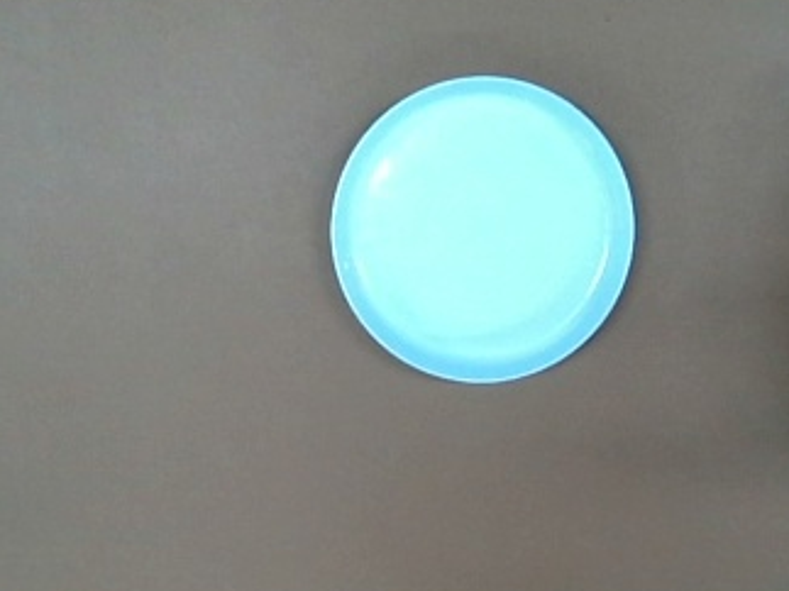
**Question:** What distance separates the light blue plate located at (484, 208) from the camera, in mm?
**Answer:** about 587 mm

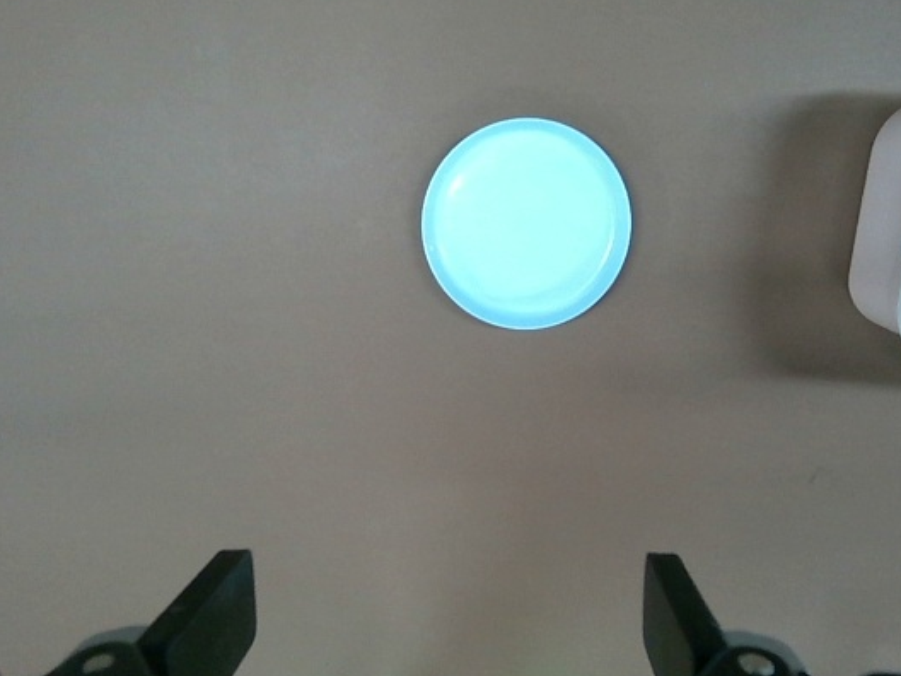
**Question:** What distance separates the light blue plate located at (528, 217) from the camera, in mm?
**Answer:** about 595 mm

